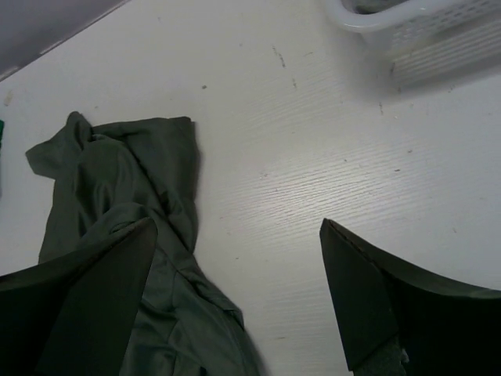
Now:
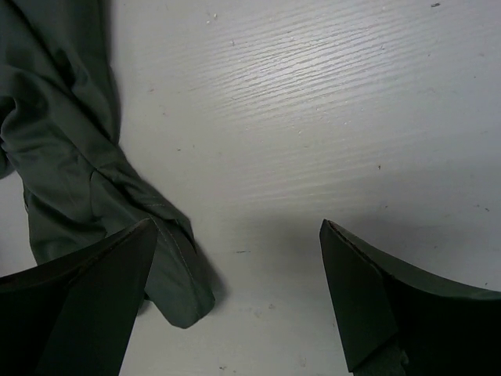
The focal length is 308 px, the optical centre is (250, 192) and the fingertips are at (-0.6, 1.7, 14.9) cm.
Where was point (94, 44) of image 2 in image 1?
[188, 189]
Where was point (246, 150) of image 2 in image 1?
[284, 258]
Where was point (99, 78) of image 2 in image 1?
[188, 209]
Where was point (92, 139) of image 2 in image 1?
[178, 250]
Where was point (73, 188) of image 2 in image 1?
[160, 284]
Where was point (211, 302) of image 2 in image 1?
out of view
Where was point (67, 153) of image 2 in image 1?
[160, 258]
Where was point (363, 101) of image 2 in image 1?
[361, 225]
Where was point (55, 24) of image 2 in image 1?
[167, 179]
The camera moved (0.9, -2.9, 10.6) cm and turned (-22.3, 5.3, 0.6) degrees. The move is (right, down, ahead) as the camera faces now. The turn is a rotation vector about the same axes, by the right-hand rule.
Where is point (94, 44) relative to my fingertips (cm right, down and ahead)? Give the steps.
In image 1: (188, 189)
Lens distortion: small
With the camera's turn undone = (188, 189) rotated by (22.3, -5.3, -0.6) degrees = (150, 61)
Parallax in x = 150 − 94 = 56 px
Pixels from centre = 150 − 250 = -100 px
Depth = (focal length × move right − pixels from centre × move ahead) ÷ parallax = (308 × 0.9 − (-100) × 10.6) ÷ 56 = (277.2 − (-1060)) ÷ 56 = 1337.2 ÷ 56 = 23.9 cm
Right of the camera ≈ -12.3 cm
Down from the camera ≈ -11.7 cm
From the fingertips = (right, down, depth) − fingertips = (-12.3, -11.7, 23.9) − (-0.6, 1.7, 14.9) = (-11.7, -13.4, 9.0) cm
Between the fingers? no
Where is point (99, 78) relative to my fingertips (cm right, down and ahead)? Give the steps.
In image 1: (188, 209)
Lens distortion: small
With the camera's turn undone = (188, 209) rotated by (22.3, -5.3, -0.6) degrees = (152, 85)
Parallax in x = 152 − 99 = 53 px
Pixels from centre = 152 − 250 = -98 px
Depth = (focal length × move right − pixels from centre × move ahead) ÷ parallax = (308 × 0.9 − (-98) × 10.6) ÷ 53 = (277.2 − (-1038.8)) ÷ 53 = 1316 ÷ 53 = 24.8 cm
Right of the camera ≈ -12.4 cm
Down from the camera ≈ -9.3 cm
From the fingertips = (right, down, depth) − fingertips = (-12.4, -9.3, 24.8) − (-0.6, 1.7, 14.9) = (-11.8, -11.0, 9.9) cm
Between the fingers? no
